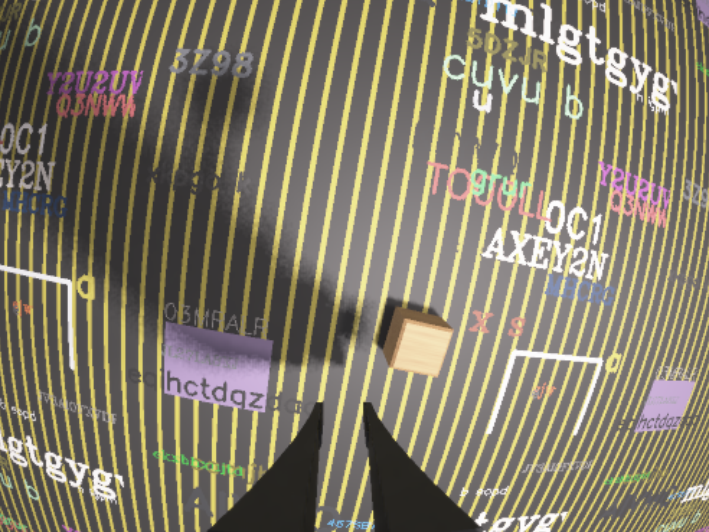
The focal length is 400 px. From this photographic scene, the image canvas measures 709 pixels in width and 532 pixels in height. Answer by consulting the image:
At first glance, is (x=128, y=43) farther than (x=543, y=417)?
No

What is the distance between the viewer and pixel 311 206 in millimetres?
187

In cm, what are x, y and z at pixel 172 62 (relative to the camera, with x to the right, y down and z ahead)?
(-9.0, -10.2, 17.0)

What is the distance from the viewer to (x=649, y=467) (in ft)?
0.78

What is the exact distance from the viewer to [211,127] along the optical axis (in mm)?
177

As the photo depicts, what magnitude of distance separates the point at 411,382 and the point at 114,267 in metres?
0.17

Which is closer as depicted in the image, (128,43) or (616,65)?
(128,43)

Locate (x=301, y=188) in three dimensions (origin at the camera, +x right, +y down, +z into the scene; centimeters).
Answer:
(-2.4, -3.6, 18.5)

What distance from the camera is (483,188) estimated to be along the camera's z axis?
0.19 m

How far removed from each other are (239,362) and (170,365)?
39mm

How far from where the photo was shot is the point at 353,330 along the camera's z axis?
19.8 cm

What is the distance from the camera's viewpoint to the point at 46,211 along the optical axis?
0.573ft

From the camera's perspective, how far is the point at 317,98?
0.588 feet

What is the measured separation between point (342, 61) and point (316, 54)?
13 mm

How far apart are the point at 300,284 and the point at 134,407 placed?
12.1 centimetres

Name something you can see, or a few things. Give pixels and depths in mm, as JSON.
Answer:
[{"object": "block", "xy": [417, 342], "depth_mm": 176}]

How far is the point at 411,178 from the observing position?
0.19 m
